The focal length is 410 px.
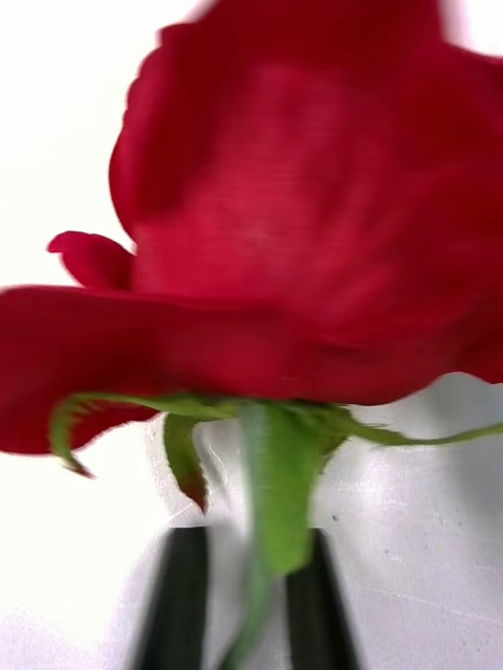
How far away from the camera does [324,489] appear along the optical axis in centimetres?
10.7

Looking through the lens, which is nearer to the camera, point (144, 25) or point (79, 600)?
point (79, 600)

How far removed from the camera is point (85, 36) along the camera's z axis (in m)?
0.124

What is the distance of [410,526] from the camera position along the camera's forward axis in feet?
0.348

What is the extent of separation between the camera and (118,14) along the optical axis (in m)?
0.125

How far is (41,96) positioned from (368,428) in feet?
0.441

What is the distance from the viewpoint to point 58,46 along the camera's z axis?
124mm

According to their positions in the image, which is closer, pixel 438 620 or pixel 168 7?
pixel 438 620

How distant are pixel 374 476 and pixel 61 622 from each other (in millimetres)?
88

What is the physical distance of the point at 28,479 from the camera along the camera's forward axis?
107 mm

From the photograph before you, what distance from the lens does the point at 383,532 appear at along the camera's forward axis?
0.106 meters

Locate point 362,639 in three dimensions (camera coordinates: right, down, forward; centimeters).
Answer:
(2.8, 7.7, 10.3)

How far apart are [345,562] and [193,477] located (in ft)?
0.148

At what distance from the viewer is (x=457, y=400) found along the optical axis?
110mm

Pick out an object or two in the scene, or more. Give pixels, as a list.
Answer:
- red flower [304, 208]

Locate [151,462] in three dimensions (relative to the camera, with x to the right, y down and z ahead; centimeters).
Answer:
(-2.6, 3.3, 10.8)
